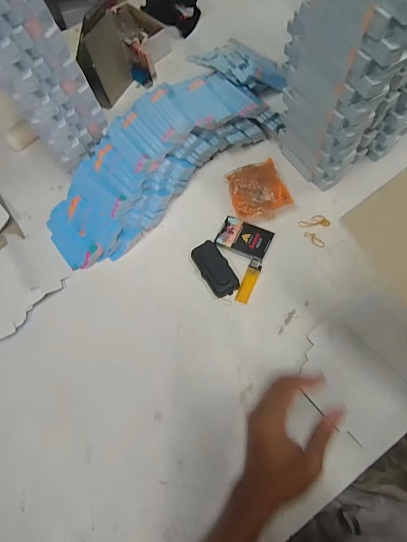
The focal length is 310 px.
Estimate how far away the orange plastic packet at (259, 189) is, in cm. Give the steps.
Opposite edges: (231, 204), (285, 185)
True size ≈ 11.4 cm
Size in the image = √((285 − 231)² + (204 − 185)²) = 57 px
Distance = focal length × true size / size in the image = 310 × 11.4 / 57 = 62.0 cm
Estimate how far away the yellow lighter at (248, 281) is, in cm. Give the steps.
Opposite edges: (258, 259), (239, 302)
True size ≈ 8.5 cm
Size in the image = √((258 − 239)² + (302 − 259)²) = 47 px
Distance = focal length × true size / size in the image = 310 × 8.5 / 47 = 56.1 cm
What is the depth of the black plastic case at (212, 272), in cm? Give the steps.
Opposite edges: (199, 245), (231, 295)
True size ≈ 10.8 cm
Size in the image = √((231 − 199)² + (295 − 245)²) = 59 px
Distance = focal length × true size / size in the image = 310 × 10.8 / 59 = 56.7 cm
